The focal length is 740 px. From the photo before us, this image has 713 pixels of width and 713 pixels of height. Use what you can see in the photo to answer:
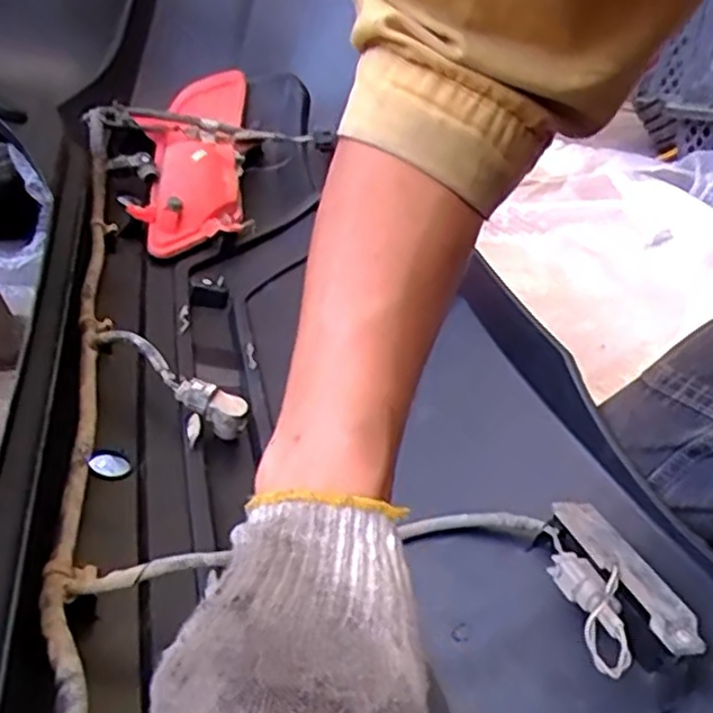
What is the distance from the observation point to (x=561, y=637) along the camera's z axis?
37.2 cm

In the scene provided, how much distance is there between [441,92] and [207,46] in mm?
694

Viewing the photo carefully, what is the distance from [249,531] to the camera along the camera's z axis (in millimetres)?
267

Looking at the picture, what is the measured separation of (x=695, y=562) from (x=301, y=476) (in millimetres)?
216

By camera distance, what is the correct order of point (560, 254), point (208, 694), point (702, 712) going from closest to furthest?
1. point (208, 694)
2. point (702, 712)
3. point (560, 254)

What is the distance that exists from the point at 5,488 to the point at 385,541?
0.218 m

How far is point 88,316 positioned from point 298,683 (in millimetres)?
492

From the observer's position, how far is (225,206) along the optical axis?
2.651 feet

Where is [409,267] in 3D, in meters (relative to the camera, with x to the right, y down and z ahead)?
(0.022, -0.037, 0.308)

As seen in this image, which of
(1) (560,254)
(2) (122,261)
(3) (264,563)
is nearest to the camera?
(3) (264,563)

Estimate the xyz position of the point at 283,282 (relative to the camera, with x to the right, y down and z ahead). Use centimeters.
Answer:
(-7.5, -7.6, 76.6)

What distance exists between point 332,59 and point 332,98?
5.5 centimetres

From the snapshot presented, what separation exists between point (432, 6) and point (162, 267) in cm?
50.0

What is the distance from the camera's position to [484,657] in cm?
38.2

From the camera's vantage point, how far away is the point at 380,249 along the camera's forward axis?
309mm

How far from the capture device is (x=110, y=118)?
0.814 m

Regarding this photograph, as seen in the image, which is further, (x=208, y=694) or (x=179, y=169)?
(x=179, y=169)

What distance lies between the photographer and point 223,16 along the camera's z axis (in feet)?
3.058

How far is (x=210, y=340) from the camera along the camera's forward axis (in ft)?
2.260

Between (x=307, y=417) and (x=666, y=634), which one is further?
(x=666, y=634)

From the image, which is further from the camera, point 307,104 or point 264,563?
point 307,104

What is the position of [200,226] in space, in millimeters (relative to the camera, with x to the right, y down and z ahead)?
(-163, -136, 780)

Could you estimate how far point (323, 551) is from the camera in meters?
0.246
